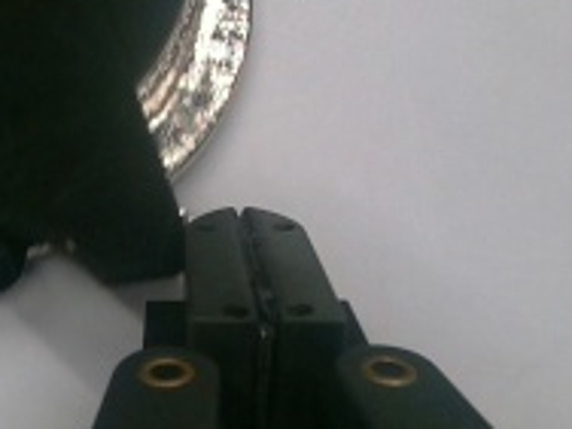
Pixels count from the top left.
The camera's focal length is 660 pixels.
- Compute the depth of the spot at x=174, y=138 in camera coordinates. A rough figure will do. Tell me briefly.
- About 5 in.
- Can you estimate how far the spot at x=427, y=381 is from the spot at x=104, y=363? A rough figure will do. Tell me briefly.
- Somewhere around 2 in.
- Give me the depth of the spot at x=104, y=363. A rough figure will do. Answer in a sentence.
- It's about 4 in away.
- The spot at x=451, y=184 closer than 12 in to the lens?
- yep
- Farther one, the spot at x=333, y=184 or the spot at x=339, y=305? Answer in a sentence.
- The spot at x=333, y=184, it's more distant.
